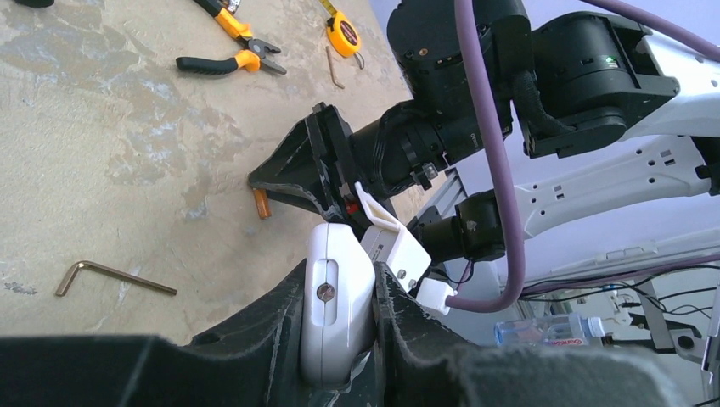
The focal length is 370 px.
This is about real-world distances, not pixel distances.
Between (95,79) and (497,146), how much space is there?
0.26 m

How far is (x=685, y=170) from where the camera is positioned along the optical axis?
35.2 cm

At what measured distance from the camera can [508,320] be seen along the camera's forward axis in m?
0.79

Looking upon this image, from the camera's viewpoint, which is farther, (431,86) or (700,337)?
(700,337)

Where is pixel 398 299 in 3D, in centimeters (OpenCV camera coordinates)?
(0.9, 2.6, 10.0)

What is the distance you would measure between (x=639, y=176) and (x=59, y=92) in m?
0.50

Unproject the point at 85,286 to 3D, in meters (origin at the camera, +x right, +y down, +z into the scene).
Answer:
(-0.160, 0.046, 0.206)

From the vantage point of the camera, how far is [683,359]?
2.264 ft

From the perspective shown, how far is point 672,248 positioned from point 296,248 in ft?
2.36

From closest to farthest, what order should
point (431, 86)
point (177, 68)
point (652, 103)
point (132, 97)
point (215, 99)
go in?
point (431, 86)
point (652, 103)
point (132, 97)
point (177, 68)
point (215, 99)

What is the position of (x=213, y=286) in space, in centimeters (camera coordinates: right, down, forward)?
(-11.3, 5.9, 27.0)

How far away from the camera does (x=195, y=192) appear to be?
0.28 metres

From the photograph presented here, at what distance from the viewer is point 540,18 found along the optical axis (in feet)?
2.08

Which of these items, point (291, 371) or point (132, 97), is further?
point (132, 97)

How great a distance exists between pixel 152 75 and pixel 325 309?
0.891 ft

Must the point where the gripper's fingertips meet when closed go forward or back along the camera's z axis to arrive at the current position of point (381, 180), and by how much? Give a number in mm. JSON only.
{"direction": "forward", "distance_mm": 107}

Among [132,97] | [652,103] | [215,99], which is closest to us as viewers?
[652,103]

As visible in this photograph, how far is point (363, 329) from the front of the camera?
0.330ft

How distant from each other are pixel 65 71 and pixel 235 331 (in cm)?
25.3

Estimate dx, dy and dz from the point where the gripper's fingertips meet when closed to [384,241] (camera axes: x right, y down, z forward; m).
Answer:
(0.019, -0.003, 0.078)

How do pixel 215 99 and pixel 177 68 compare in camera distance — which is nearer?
pixel 177 68

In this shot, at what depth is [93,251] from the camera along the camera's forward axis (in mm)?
215

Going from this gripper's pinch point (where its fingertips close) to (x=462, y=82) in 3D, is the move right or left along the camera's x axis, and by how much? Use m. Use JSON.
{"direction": "right", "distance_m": 0.061}

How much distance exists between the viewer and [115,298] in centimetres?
21.7

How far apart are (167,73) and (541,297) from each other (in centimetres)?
81.9

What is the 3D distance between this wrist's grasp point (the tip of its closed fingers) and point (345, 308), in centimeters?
4.9

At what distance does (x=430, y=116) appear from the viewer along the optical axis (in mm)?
237
